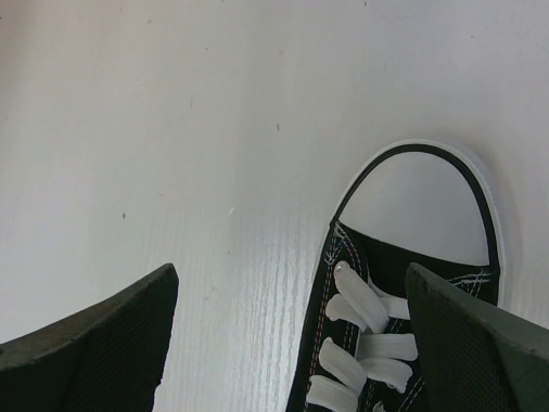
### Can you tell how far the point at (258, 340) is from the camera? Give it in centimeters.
24.1 cm

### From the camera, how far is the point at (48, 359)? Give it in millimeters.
74 mm

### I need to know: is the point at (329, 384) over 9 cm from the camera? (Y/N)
Y

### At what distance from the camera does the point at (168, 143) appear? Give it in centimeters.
28.3 cm

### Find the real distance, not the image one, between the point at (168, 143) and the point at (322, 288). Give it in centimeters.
15.0 cm

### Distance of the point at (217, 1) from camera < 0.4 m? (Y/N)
Y

